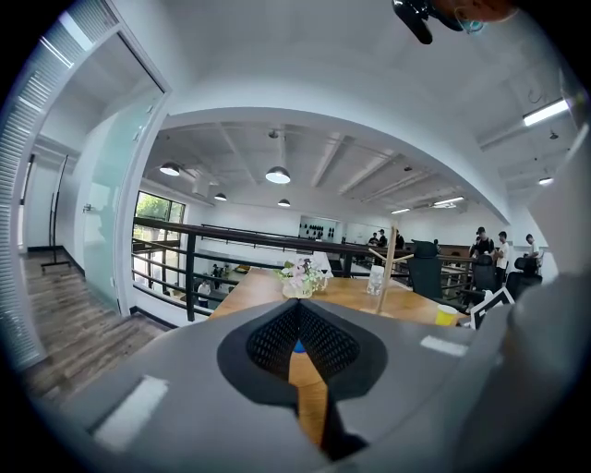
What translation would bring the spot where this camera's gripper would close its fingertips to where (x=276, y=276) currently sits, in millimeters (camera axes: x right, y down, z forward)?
(-128, 205, 671)

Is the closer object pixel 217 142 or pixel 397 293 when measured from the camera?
pixel 397 293

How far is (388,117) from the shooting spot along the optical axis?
109.8 centimetres

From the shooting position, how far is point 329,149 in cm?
368.0

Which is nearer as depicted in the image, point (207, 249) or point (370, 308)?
point (370, 308)

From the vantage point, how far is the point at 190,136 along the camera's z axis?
9.375 ft

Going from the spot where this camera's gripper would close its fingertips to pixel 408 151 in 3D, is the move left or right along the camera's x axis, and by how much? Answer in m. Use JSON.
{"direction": "right", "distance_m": 1.259}

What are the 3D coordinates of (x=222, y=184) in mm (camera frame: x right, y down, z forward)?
(-3861, -2469, 6440)

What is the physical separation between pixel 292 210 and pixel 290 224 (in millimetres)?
706

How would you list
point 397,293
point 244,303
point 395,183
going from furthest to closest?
1. point 395,183
2. point 397,293
3. point 244,303

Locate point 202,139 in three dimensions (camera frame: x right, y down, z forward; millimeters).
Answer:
(-2728, -2669, 3118)

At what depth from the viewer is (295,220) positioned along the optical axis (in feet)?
22.815

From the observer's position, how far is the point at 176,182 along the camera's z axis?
12.788 feet

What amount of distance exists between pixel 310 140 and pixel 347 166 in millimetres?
1758

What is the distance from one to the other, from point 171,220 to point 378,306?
24.017ft

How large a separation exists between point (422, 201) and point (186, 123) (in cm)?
762.8

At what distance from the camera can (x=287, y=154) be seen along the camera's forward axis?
13.705 ft

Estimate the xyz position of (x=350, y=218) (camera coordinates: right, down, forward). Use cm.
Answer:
(274.7, -71.2, 689.2)

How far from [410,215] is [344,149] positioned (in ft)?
16.645

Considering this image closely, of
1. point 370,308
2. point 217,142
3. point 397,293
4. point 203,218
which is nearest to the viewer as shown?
point 370,308

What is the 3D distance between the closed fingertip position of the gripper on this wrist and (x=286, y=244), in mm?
952

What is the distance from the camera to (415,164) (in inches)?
115.09

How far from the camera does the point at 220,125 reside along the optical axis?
2519 millimetres

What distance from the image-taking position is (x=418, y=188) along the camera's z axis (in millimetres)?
4168

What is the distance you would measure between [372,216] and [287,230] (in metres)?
4.572

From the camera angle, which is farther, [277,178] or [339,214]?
[339,214]

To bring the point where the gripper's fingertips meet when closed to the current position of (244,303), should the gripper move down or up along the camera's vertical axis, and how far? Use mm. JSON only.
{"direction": "down", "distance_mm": 192}
